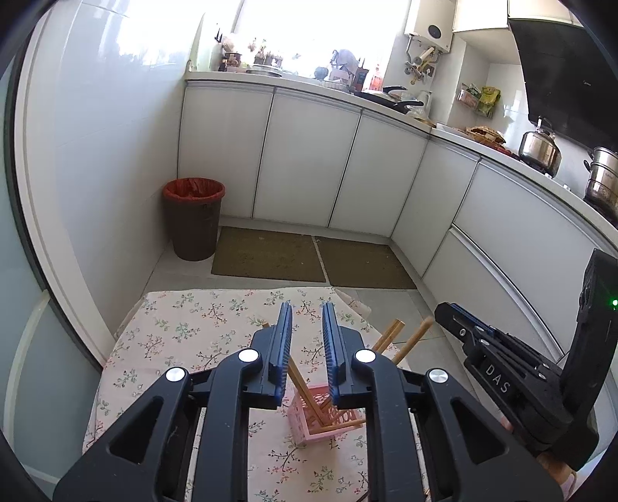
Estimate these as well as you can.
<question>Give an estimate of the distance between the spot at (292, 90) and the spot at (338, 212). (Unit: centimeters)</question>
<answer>I get 66.4 cm.</answer>
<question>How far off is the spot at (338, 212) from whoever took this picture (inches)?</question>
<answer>I'd say 49.0 in.</answer>
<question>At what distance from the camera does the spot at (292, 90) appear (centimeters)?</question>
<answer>Somewhere near 84.5 cm.</answer>
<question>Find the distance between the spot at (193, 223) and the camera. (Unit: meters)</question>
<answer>Estimated at 0.845 m.</answer>
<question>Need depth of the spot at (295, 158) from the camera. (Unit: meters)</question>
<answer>Close to 1.036 m.</answer>
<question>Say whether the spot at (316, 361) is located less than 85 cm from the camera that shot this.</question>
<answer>Yes.</answer>
